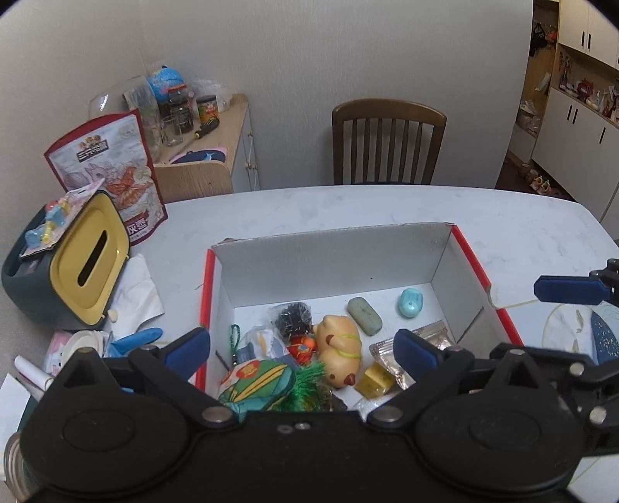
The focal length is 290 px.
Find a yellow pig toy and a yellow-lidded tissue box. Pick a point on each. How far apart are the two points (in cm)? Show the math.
Yellow pig toy: at (341, 348), depth ≈ 27.3 cm
Yellow-lidded tissue box: at (83, 259), depth ≈ 30.1 cm
Gap in the image plane ≈ 34.0 cm
Depth gap = 30.1 − 27.3 = 2.8 cm
Distance = √(gap in the image plane² + depth gap²) = √(34.0² + 2.8²) = 34.1 cm
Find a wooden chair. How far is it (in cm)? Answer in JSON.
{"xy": [389, 111], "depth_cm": 91.8}
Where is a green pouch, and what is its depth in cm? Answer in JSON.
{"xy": [257, 380], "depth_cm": 21.0}
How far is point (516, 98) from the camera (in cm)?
92.8
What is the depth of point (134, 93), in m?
0.54
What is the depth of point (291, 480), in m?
0.04
